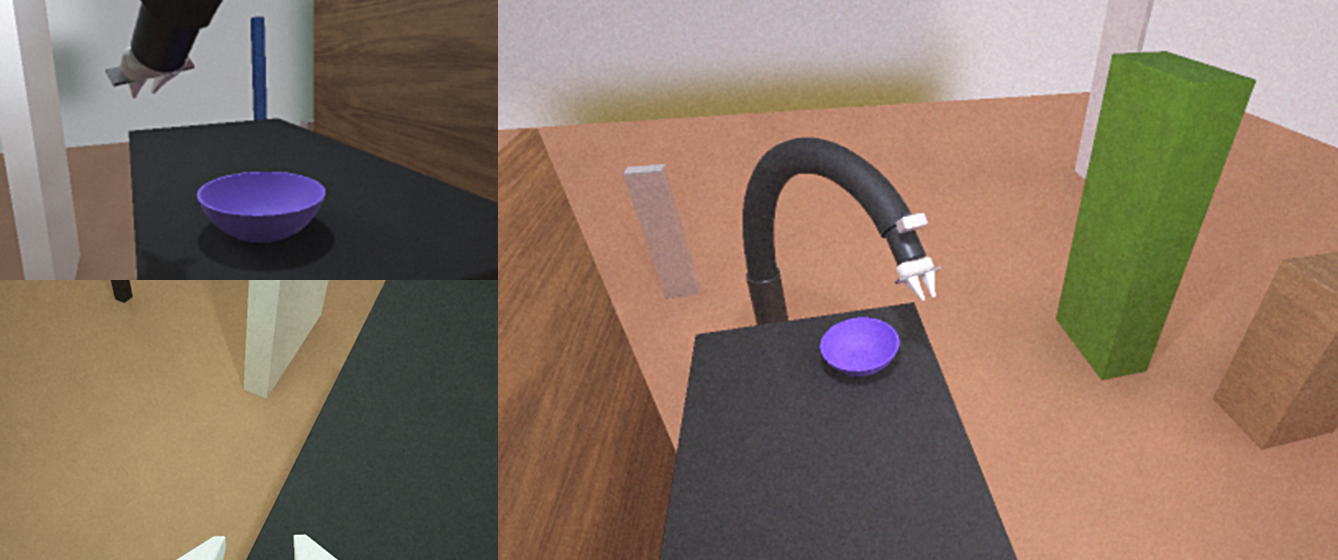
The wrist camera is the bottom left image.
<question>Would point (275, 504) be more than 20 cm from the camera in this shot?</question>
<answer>Yes</answer>
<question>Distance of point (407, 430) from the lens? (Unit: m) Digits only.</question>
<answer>0.415</answer>
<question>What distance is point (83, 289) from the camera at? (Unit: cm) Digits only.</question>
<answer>189.1</answer>
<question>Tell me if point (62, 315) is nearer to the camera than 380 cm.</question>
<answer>Yes</answer>
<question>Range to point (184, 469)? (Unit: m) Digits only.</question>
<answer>1.281</answer>
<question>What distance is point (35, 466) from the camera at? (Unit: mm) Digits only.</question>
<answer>1268</answer>
